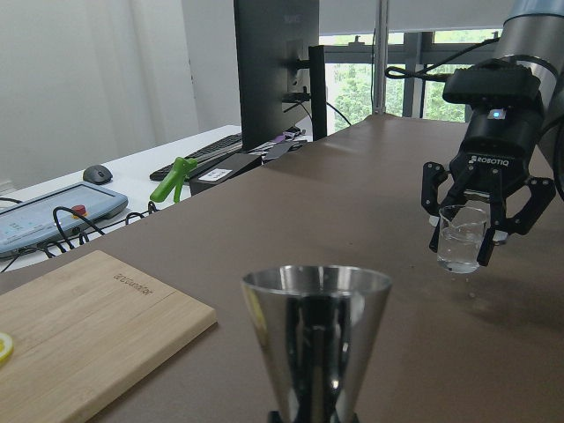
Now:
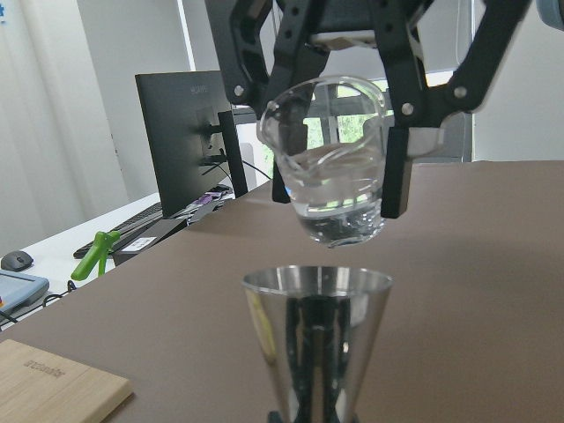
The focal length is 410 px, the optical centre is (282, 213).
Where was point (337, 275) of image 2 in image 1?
on the gripper
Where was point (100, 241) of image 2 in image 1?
[179, 166]
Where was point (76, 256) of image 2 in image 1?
[152, 177]
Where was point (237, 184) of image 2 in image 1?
[318, 126]
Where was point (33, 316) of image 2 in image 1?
[118, 231]
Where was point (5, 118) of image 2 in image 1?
[90, 33]
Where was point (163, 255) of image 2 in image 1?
[241, 189]
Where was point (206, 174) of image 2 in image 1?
[288, 111]
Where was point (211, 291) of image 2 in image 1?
[291, 233]
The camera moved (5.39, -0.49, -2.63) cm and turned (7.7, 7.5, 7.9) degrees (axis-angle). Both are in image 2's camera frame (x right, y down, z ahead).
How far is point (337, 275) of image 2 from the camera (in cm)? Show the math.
Same point in image 1: it moves with the camera, so can't triangulate
Depth ≈ 14.8 cm
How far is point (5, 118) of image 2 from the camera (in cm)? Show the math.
Same point in image 1: (90, 33)
Lens distortion: small
Corrected for the turn = (90, 33) rotated by (-7.7, -7.5, -7.9) degrees = (10, 116)
Shift in x = 10 - 5 = 5 px, too small to triangulate
Depth ≈ 238.7 cm
